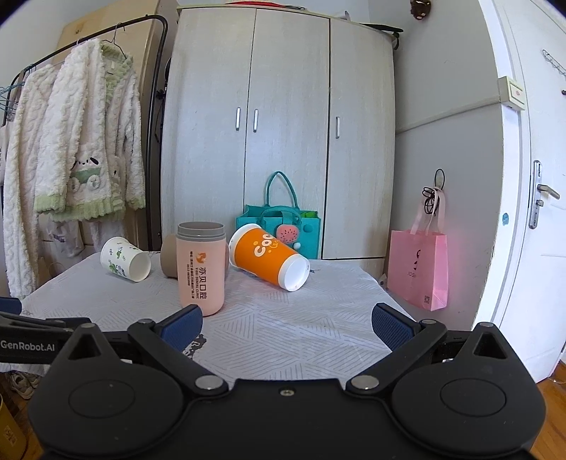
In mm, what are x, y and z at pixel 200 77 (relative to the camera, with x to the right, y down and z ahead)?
(-358, -703, 886)

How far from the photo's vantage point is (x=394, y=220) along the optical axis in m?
1.200

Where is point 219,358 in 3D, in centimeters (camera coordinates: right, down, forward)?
(-6.7, 11.2, 24.2)

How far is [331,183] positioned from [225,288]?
0.838m

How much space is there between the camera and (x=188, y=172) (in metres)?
0.988

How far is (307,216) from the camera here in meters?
1.035

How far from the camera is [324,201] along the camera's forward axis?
3.699 ft

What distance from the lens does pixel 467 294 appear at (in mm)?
688

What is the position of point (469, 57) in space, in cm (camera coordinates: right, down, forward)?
(62.5, -64.9, 55.5)

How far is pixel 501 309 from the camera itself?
0.629m

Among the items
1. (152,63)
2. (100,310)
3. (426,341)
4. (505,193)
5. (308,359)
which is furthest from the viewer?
(152,63)

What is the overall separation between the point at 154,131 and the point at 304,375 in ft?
4.548

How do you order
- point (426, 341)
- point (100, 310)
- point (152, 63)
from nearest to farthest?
point (426, 341) < point (100, 310) < point (152, 63)

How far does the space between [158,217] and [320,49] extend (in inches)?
41.64

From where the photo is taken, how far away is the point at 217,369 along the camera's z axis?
0.735ft

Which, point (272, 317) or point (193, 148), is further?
point (193, 148)

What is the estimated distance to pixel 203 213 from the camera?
3.419ft

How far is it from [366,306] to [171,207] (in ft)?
2.963

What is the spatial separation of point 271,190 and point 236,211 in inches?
6.51

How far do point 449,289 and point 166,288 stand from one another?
0.850m

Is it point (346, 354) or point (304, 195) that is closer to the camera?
point (346, 354)

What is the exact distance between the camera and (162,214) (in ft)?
3.307
